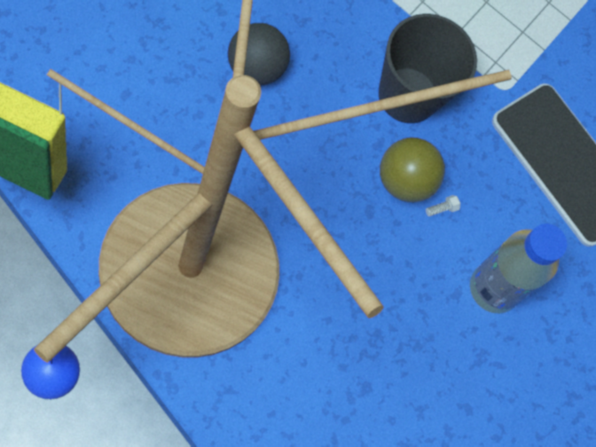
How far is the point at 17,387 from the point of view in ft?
6.207

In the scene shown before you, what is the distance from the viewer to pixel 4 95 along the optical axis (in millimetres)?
832

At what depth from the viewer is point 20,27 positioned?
42.12 inches

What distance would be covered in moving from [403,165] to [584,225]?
18.4 centimetres

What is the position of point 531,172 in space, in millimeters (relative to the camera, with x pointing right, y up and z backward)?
(210, 46, -1102)

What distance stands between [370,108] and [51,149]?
0.231m

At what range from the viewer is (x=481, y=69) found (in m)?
1.134

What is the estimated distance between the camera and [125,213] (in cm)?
101.6

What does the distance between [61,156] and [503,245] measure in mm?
358

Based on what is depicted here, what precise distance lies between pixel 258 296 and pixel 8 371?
0.992 meters

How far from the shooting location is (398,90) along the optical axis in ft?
3.411

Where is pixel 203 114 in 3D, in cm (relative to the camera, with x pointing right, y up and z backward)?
(-8.3, 9.5, -107.3)

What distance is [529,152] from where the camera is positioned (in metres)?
1.106

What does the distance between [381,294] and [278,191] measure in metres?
0.360

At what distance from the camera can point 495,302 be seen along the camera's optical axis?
3.391ft

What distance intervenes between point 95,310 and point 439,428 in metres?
0.355

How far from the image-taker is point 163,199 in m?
1.026

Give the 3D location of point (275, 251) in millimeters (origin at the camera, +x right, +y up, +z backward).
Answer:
(-19, -23, -1029)
